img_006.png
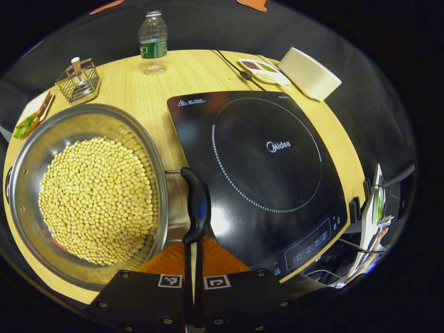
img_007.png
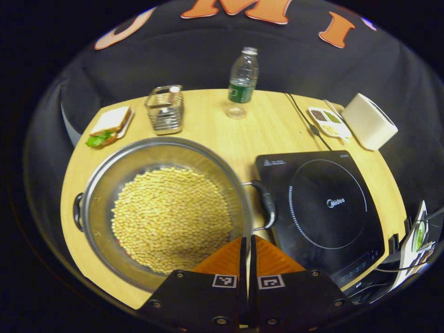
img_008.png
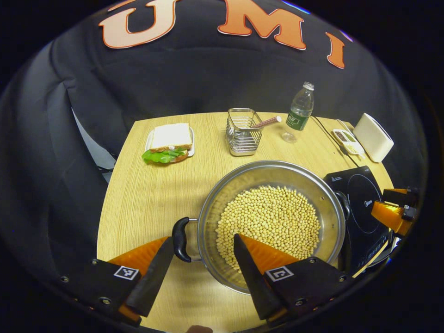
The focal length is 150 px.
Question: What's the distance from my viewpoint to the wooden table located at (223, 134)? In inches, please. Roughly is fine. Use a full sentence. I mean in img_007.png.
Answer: The z-distance from the camera to the wooden table located at (223, 134) is 13 in.

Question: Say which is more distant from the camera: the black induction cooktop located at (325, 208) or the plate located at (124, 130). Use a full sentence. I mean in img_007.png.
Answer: Of the black induction cooktop located at (325, 208) and the plate located at (124, 130), the one with the larger depth is the plate.

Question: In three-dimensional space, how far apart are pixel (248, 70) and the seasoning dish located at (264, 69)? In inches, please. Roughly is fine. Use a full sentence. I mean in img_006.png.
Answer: The distance separating pixel (248, 70) and the seasoning dish located at (264, 69) is roughly 2 in.

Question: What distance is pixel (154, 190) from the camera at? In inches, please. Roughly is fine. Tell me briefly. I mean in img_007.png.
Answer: Pixel (154, 190) appears at a camera distance of 9 in.

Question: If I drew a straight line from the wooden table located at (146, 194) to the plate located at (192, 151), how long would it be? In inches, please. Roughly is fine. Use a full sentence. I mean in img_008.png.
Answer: The Euclidean distance from the wooden table located at (146, 194) to the plate located at (192, 151) measures 6 in.

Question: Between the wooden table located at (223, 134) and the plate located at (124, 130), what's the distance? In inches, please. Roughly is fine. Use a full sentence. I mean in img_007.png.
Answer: The Euclidean distance from the wooden table located at (223, 134) to the plate located at (124, 130) measures 11 in.

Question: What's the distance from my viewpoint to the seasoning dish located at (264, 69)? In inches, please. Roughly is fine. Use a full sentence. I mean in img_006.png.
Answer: Looking through the camera, the seasoning dish located at (264, 69) is about 14 in away.

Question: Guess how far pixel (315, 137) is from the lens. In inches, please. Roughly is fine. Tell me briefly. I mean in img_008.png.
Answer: The z-distance from the camera to pixel (315, 137) is 19 in.

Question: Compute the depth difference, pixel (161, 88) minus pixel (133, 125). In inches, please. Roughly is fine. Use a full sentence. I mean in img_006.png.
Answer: The difference in camera distance, pixel (161, 88) minus pixel (133, 125), is 4 in.

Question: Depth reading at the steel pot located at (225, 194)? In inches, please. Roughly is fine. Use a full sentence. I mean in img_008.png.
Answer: The distance between the lens and the steel pot located at (225, 194) is 10 in.

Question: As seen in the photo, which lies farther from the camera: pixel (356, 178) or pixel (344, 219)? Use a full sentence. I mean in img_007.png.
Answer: Between pixel (356, 178) and pixel (344, 219), the one lying at greater depth is pixel (356, 178).

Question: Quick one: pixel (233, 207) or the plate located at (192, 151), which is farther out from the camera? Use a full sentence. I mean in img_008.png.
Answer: Of the plate located at (192, 151) and pixel (233, 207), the more distant from the viewpoint is the plate located at (192, 151).

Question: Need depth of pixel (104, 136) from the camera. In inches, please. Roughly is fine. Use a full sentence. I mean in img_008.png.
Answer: The estimated depth of pixel (104, 136) from the camera is 22 in.

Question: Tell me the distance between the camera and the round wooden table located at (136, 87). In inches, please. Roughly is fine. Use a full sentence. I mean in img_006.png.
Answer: The estimated depth of the round wooden table located at (136, 87) from the camera is 10 in.

